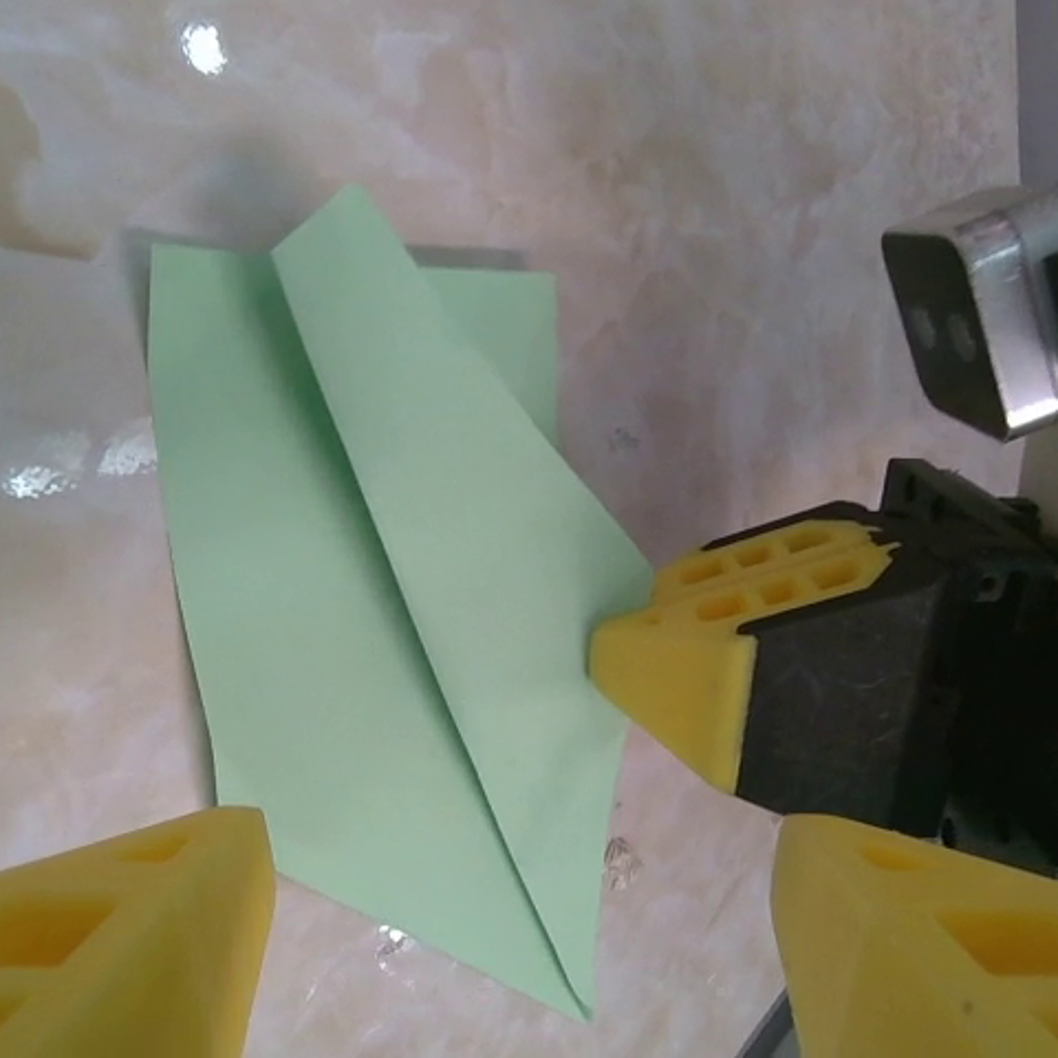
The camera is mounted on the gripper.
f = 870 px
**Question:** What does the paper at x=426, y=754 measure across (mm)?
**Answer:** The paper at x=426, y=754 is roughly 92 millimetres across.

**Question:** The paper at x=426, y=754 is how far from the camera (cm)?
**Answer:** The distance between the lens and the paper at x=426, y=754 is 18.5 centimetres.

